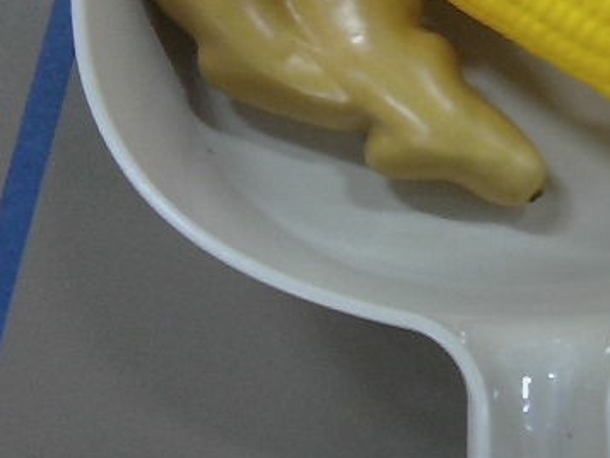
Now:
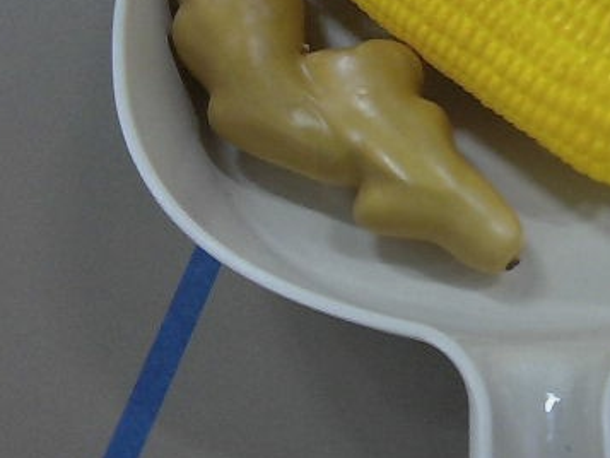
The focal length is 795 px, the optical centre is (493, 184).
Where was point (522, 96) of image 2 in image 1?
moved
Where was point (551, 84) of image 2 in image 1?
moved
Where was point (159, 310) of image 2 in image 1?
out of view
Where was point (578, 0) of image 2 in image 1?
moved
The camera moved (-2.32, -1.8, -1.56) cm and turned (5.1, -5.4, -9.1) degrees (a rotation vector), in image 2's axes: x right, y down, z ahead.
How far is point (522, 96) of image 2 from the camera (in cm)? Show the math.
In image 1: it moved, so can't triangulate
Estimated depth ≈ 21.0 cm
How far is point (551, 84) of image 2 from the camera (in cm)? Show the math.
In image 1: it moved, so can't triangulate
Estimated depth ≈ 20.4 cm
